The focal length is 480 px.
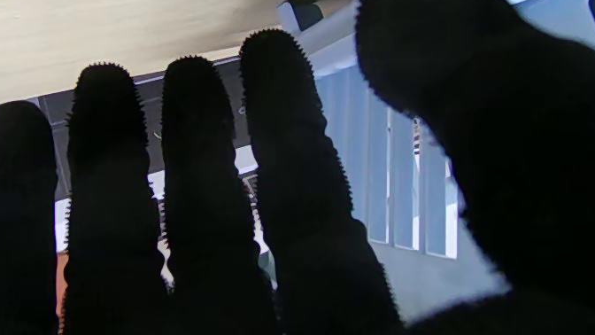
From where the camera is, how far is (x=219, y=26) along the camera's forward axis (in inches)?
14.35

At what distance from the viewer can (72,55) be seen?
1.029 feet

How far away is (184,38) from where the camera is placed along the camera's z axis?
14.54 inches

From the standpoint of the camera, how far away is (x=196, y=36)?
1.225 feet

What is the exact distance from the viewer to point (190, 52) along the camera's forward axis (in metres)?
0.426

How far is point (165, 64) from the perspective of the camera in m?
0.435

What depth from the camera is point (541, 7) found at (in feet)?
0.594

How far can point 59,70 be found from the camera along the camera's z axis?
0.340 metres
